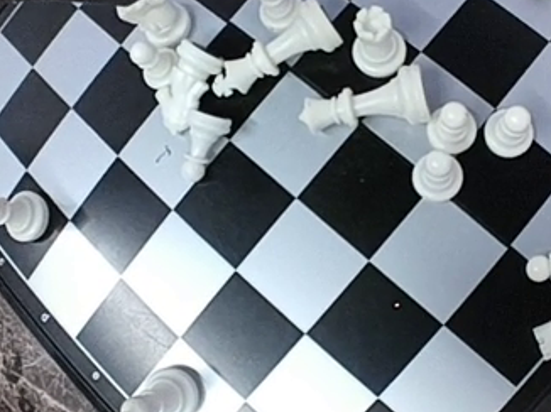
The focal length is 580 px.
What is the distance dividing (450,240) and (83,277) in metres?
0.132

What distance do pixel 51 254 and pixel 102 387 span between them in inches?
2.15

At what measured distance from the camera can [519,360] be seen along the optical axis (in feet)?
0.547

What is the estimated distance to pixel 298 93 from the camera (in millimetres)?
195

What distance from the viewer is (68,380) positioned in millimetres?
226

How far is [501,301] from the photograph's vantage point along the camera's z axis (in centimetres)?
17.0

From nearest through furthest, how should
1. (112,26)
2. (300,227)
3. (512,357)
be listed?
(512,357) < (300,227) < (112,26)

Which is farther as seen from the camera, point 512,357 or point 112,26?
point 112,26

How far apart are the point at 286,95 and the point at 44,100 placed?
10.3 centimetres

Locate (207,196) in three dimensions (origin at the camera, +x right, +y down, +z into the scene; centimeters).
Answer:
(-2.4, -0.3, 19.9)

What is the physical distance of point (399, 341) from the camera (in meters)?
0.177

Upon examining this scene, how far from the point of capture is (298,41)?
0.604 feet

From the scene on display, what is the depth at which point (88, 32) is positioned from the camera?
0.222 meters

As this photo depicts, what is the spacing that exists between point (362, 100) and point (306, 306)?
2.69 inches

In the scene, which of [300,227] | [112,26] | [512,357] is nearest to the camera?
[512,357]

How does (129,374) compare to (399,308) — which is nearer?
(399,308)

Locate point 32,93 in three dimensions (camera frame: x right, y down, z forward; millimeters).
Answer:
(-102, -47, 226)

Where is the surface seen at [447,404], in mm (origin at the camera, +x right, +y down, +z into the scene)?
(54, 63, 171)

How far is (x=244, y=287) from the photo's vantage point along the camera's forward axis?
19.2cm

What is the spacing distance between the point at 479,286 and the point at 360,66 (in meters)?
0.080

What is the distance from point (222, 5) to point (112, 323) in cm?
12.3

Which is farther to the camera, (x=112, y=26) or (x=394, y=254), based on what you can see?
(x=112, y=26)

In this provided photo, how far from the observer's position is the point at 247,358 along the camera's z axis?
0.621 feet
